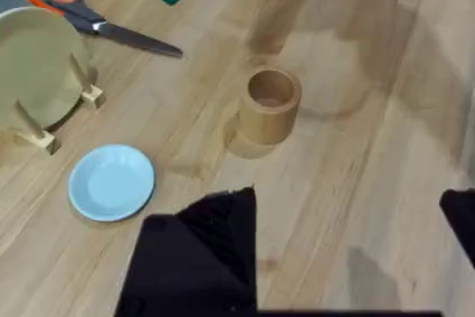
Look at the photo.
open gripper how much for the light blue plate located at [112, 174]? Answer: 7.8 centimeters or so.
